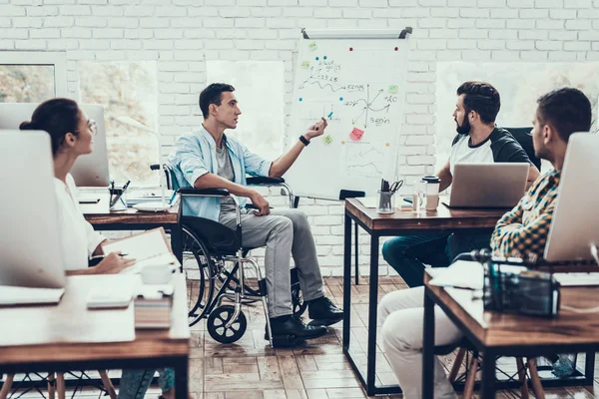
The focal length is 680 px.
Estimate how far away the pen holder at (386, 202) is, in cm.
270.7
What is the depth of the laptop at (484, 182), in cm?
272.1
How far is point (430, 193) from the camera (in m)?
2.77
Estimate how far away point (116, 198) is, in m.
2.78
